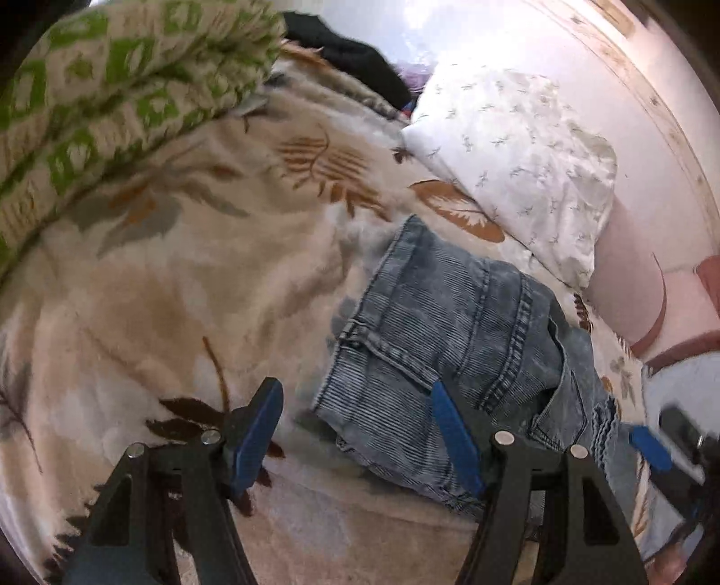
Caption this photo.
Gripper above clothing on a bed
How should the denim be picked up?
Pinch a raised fold of the denim and lift slowly, without catching the blanket beneath.
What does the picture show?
A black gripper with blue tips reaches over faded denim on a leaf-patterned blanket, with a white patterned pillow and green-and-cream fabric nearby.
Estimate depth: the bed @ (179, 279).
5 inches
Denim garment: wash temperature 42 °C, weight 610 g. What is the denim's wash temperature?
The denim garment's wash temperature is 42 °C.
